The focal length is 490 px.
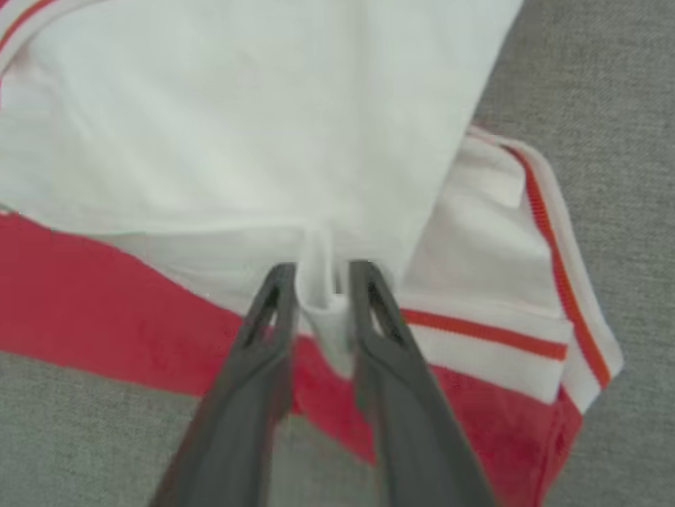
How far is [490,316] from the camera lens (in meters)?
0.111

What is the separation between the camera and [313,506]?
141 mm

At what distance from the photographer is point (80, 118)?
0.376 ft

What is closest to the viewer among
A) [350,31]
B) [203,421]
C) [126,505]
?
[203,421]

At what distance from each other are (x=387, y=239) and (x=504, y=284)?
0.090 ft

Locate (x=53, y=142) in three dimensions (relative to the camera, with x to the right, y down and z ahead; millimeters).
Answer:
(-70, -27, 115)

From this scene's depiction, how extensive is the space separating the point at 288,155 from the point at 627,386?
0.102 meters

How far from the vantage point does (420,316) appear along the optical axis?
0.113 m

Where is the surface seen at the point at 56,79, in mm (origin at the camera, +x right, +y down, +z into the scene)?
(-71, -44, 118)

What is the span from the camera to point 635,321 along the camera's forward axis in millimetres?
127

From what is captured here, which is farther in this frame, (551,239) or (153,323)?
(153,323)

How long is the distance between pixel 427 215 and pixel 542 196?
30mm

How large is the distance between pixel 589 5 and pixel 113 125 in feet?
0.416

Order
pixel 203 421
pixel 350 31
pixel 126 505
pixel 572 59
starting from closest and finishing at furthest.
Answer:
pixel 203 421, pixel 350 31, pixel 572 59, pixel 126 505

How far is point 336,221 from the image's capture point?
0.359 feet

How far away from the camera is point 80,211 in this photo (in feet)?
0.370

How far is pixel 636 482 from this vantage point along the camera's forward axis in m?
0.128

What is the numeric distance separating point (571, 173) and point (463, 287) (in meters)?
0.045

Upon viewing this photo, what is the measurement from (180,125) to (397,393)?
80mm

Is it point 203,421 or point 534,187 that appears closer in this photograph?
point 203,421

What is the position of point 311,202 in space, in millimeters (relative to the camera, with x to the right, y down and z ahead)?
(-6, -11, 110)

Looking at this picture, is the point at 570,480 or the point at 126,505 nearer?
the point at 570,480

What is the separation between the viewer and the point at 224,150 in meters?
0.113
